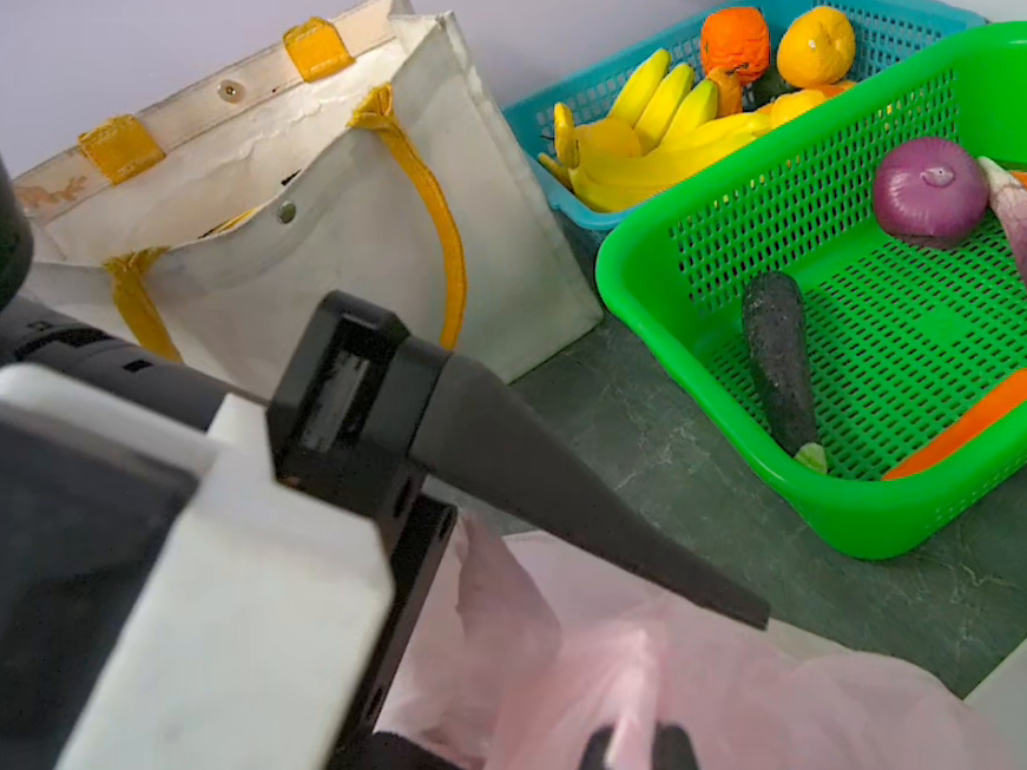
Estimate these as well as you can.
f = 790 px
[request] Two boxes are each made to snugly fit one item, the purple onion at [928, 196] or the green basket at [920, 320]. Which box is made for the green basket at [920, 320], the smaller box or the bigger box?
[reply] the bigger box
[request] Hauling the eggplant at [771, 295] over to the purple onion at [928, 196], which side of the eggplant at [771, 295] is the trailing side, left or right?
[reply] left
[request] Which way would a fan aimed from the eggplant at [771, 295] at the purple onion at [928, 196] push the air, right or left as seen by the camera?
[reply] right
